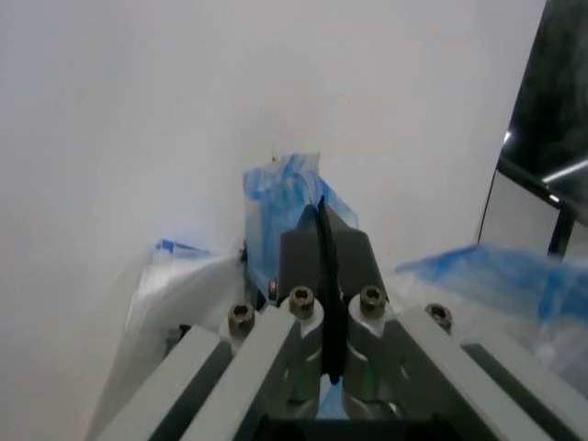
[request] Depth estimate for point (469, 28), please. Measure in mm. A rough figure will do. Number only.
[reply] 638
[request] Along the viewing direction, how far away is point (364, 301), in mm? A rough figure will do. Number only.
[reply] 85
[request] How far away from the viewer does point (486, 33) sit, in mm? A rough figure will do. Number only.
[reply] 663
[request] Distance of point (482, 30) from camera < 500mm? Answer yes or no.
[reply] no
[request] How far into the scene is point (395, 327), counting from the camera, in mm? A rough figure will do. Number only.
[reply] 75
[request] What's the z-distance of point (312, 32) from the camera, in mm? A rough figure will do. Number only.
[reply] 480
